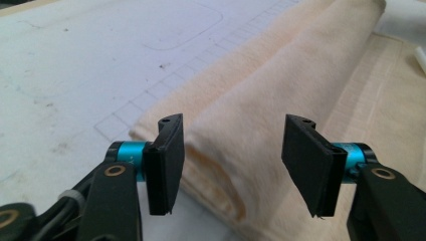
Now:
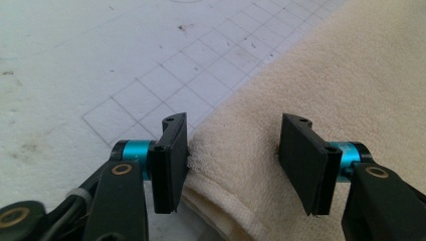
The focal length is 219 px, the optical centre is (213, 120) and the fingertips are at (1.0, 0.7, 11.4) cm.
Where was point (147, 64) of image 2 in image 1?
[137, 92]
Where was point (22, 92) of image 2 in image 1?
[58, 115]
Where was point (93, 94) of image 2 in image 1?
[101, 113]
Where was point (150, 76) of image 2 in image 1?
[139, 99]
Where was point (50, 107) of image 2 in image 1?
[74, 122]
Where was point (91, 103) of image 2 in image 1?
[100, 118]
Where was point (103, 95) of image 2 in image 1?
[108, 113]
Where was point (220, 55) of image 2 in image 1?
[188, 81]
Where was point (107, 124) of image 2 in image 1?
[111, 130]
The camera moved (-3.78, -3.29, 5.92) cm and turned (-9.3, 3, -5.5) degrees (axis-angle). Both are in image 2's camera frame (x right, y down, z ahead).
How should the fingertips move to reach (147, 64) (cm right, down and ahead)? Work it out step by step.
Same point in image 1: (137, 92)
Lens distortion: small
Without the rotation = (137, 92) rotated by (9.3, -3, 5.5) degrees = (126, 46)
Disparity in x = 126 - 147 = -21 px
Pixels from centre = 126 - 213 = -87 px
Depth = (focal length * move right - pixels from centre * move ahead) / disparity = (219 * (-3.78) - (-87) * 5.92) / (-21) = (-827.82 - (-515.04)) / (-21) = -312.78 / (-21) = 14.9 cm
Right of the camera = (x - centre x) * depth / focal length = (147 - 213) * 14.9 / 219 = -4.5 cm
Down from the camera = (y - centre y) * depth / focal length = (64 - 120) * 14.9 / 219 = -3.8 cm
Offset = (right, down, depth) - fingertips = (-4.5, -3.8, 14.9) - (1.0, 0.7, 11.4) = (-5.5, -4.5, 3.5) cm
Between the fingers? no
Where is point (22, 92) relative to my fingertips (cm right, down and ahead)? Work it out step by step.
Same point in image 1: (58, 115)
Lens distortion: small
Without the rotation = (58, 115) rotated by (9.3, -3, 5.5) degrees = (39, 62)
Disparity in y = 62 - 92 = -30 px
Pixels from centre = 62 - 120 = -58 px
Depth = (focal length * move down - pixels from centre * move ahead) / disparity = (219 * (-3.29) - (-58) * 5.92) / (-30) = (-720.51 - (-343.36)) / (-30) = -377.15 / (-30) = 12.6 cm
Right of the camera = (x - centre x) * depth / focal length = (22 - 213) * 12.6 / 219 = -11.0 cm
Down from the camera = (y - centre y) * depth / focal length = (92 - 120) * 12.6 / 219 = -1.6 cm
Offset = (right, down, depth) - fingertips = (-11.0, -1.6, 12.6) - (1.0, 0.7, 11.4) = (-12.0, -2.3, 1.2) cm
Between the fingers? no
